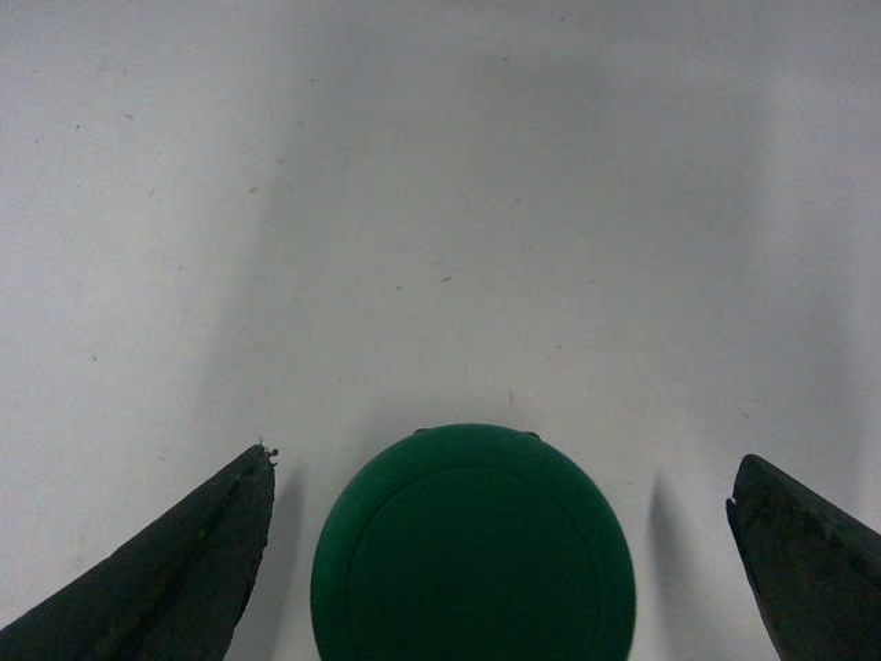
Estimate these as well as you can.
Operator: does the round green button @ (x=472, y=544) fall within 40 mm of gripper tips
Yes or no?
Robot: yes
